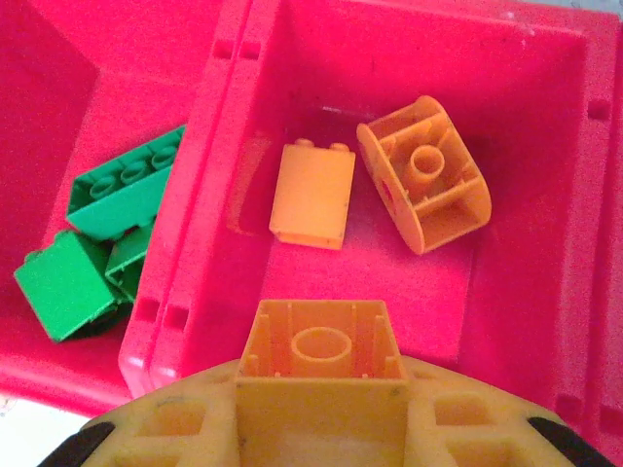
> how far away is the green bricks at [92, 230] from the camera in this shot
approximately 6.7 inches
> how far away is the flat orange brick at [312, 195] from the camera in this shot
approximately 6.3 inches
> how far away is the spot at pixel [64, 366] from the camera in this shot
approximately 5.9 inches
